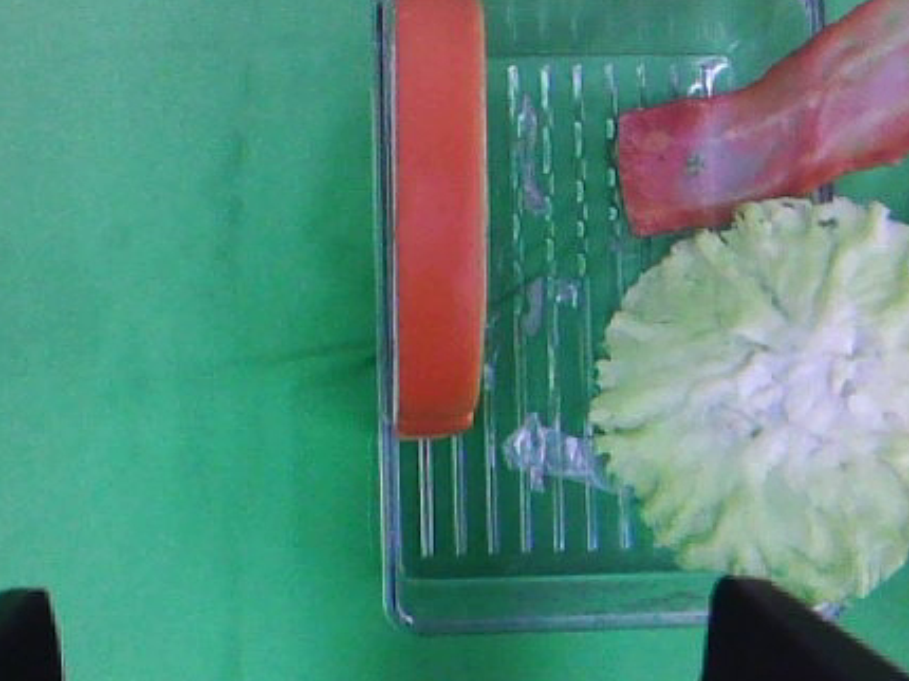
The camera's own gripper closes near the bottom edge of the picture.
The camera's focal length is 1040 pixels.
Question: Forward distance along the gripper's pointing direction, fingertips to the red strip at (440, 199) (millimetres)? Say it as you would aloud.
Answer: one hundred twenty-three millimetres

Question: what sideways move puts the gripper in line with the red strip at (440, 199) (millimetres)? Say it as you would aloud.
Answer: right by fifteen millimetres

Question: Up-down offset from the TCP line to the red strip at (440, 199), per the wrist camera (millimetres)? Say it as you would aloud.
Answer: up by twenty-nine millimetres

